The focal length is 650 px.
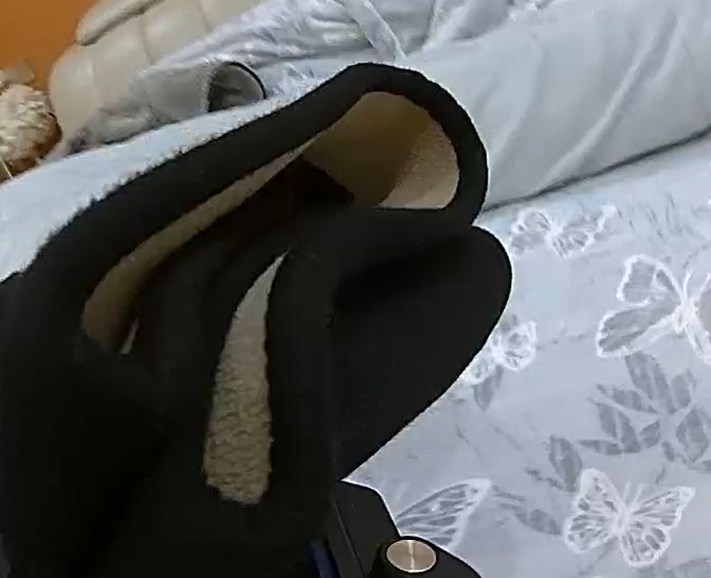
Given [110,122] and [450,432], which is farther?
[110,122]

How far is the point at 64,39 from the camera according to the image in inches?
73.61

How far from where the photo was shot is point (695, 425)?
1.143 ft

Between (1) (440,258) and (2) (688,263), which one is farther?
(2) (688,263)

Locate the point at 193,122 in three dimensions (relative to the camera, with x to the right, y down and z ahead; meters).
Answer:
(-0.266, -0.281, 1.057)

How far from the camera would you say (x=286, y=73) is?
46.45 inches

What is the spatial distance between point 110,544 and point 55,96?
1908mm

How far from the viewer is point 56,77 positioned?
1697mm

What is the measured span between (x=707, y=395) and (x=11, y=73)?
7.311 feet

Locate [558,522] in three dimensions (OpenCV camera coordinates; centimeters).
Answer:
(11.8, 12.6, 33.8)

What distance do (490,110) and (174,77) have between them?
0.71 m

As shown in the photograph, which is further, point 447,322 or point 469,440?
point 469,440

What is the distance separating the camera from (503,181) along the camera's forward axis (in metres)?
0.68

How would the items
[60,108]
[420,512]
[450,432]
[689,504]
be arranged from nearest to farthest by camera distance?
[689,504]
[420,512]
[450,432]
[60,108]

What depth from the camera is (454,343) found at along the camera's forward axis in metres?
0.11

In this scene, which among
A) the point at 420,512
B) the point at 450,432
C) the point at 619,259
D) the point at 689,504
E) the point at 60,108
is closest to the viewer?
the point at 689,504

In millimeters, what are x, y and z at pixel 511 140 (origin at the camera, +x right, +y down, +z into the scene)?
(168, -149, 662)

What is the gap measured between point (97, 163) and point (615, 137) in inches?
32.23

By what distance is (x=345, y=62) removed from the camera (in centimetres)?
113.1

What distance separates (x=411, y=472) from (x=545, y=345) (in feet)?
0.45

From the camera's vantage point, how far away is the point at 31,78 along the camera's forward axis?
1.95 metres

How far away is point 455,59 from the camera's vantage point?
734 mm

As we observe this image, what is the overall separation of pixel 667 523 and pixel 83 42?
1.84 m
